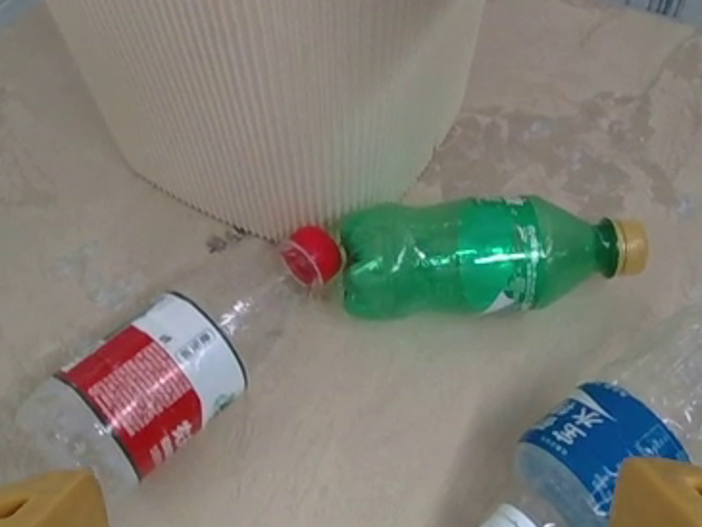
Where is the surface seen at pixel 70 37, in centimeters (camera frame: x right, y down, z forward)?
(-14.7, -11.8, 38.5)

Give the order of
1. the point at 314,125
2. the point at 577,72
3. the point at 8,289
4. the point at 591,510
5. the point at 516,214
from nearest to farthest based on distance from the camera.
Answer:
1. the point at 591,510
2. the point at 314,125
3. the point at 516,214
4. the point at 8,289
5. the point at 577,72

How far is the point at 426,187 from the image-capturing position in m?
0.470

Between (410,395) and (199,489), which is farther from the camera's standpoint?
(410,395)

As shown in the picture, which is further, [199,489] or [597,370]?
[597,370]

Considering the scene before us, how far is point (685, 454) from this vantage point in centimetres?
31.3

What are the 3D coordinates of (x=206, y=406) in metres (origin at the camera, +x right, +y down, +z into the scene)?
(-0.066, 0.065, 0.345)

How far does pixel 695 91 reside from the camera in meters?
0.513

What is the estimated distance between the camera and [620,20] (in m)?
0.558

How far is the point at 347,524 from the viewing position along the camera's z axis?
0.357m

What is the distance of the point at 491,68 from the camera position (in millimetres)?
530

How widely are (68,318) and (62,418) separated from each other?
11.8cm

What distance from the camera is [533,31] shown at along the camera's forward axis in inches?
21.71

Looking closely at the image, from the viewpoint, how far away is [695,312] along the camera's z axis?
0.358 m

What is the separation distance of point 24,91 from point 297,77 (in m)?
0.295

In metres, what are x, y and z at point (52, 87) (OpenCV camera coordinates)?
(-0.214, -0.126, 0.529)

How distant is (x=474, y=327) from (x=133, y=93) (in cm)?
22.1

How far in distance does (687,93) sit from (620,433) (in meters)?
0.300

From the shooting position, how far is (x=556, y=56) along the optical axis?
535mm

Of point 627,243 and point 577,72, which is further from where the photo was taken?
point 577,72

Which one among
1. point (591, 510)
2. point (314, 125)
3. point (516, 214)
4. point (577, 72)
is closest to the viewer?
point (591, 510)

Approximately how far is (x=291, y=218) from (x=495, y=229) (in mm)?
115

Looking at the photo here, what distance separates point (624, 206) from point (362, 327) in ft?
0.591
